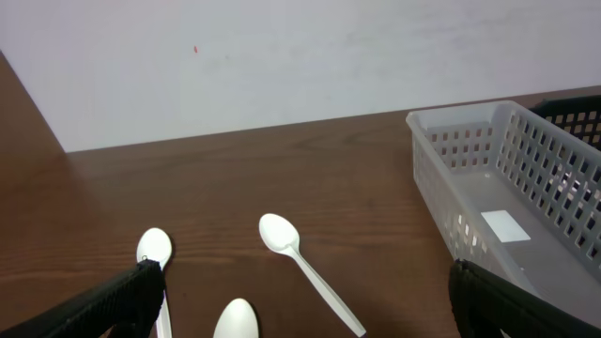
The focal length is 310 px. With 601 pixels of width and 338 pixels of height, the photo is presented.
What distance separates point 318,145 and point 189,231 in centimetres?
25.0

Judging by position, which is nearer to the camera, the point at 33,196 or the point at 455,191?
the point at 455,191

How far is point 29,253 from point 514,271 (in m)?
0.507

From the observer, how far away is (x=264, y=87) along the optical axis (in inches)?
22.01

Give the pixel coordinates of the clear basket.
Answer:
(526,188)

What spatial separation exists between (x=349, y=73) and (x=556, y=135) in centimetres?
33.6

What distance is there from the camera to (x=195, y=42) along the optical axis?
0.517 m

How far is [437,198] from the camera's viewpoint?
307mm

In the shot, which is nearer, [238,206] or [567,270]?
[567,270]

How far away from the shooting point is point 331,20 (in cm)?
49.7

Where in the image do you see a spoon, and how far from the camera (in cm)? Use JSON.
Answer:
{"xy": [237, 319], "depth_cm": 25.8}

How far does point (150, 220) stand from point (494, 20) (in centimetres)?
61.0

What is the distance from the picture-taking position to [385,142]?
496 mm

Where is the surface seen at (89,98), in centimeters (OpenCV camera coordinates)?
(-40.6, -13.6, 57.6)

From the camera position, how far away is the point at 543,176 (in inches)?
11.88

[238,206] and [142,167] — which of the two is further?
[142,167]

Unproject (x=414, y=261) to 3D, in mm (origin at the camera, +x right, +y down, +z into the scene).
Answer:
(108, 88, 292)

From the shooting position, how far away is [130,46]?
52.2 centimetres

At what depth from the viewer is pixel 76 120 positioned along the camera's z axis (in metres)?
0.602
